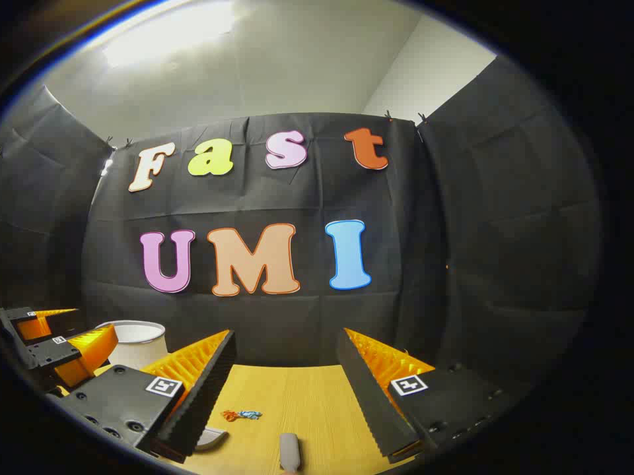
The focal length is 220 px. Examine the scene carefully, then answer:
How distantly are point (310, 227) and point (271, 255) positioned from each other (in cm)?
15.5

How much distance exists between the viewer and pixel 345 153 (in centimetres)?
73.1

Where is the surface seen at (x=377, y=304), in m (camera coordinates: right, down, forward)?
(0.202, 0.237, 0.657)

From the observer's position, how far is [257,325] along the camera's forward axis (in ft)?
2.01

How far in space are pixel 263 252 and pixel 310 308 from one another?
24.4 centimetres

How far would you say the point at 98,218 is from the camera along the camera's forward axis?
58.2 cm

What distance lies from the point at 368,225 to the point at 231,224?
44.0 cm

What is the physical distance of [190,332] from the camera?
0.58m

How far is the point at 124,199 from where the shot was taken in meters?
0.63

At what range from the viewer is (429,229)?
69.9 centimetres

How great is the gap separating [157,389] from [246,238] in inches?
25.16

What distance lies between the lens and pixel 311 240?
673 mm

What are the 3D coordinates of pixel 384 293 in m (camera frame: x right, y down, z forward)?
(0.223, 0.197, 0.665)

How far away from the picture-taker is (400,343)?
64.4cm
